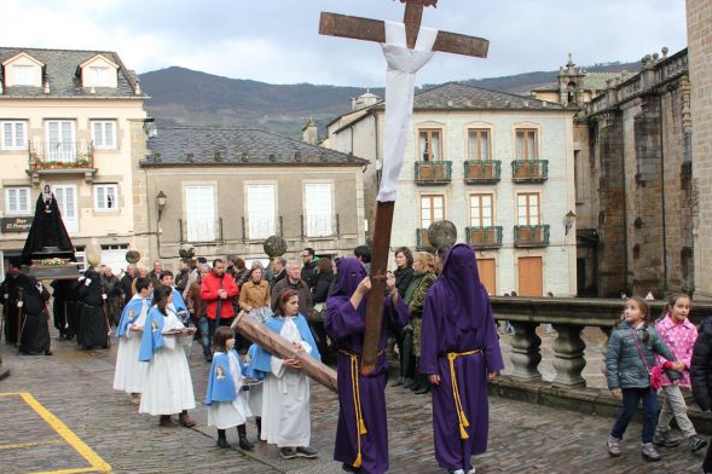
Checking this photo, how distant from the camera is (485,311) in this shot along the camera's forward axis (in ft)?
23.1

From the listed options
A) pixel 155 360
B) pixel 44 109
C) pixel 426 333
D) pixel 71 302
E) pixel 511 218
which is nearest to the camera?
pixel 426 333

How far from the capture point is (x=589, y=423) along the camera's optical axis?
8.24m

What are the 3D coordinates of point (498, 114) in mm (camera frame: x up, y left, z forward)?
(5858, -6810, 39909)

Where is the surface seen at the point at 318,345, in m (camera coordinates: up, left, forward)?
(-1.75, 0.60, 13.46)

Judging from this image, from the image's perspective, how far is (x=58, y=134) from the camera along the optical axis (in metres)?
34.5

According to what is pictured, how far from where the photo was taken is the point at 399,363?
1177cm

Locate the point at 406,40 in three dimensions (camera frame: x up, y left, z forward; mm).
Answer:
(1524, -394, 6486)

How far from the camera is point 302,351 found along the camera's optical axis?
802 centimetres

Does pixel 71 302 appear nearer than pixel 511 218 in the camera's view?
Yes

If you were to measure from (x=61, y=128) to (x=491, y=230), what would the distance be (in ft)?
64.7

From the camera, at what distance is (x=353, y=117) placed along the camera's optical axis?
1719 inches

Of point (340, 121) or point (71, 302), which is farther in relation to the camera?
point (340, 121)

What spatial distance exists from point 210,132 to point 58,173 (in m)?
7.59

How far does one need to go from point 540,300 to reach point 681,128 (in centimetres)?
3065

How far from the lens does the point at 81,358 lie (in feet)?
55.2

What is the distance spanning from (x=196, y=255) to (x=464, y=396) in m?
29.7

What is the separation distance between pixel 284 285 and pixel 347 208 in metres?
25.4

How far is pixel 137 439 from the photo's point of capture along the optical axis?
9133 millimetres

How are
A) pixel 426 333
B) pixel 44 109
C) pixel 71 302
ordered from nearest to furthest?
pixel 426 333 < pixel 71 302 < pixel 44 109

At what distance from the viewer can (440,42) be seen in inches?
265

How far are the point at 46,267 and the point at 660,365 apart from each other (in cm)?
1450

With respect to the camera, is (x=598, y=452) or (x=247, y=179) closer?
(x=598, y=452)
